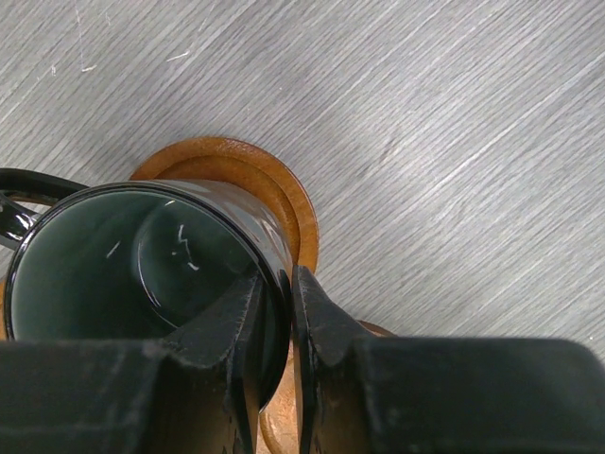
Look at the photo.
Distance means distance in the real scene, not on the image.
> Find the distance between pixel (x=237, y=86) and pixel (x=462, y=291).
Between pixel (x=237, y=86) and pixel (x=462, y=291), the distance is 16.3 cm.
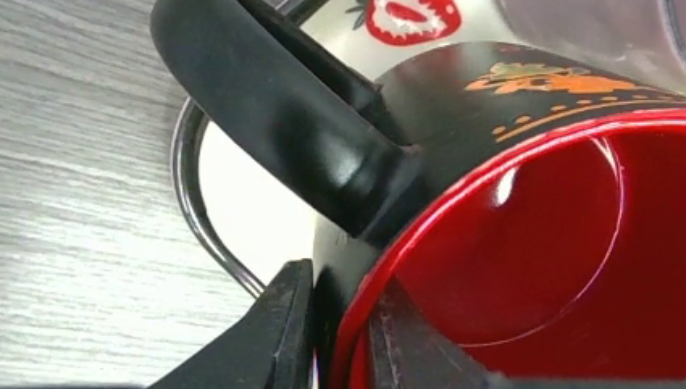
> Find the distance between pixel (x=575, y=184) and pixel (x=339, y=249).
Between pixel (x=575, y=184) and pixel (x=339, y=249), the distance is 8.7 cm.
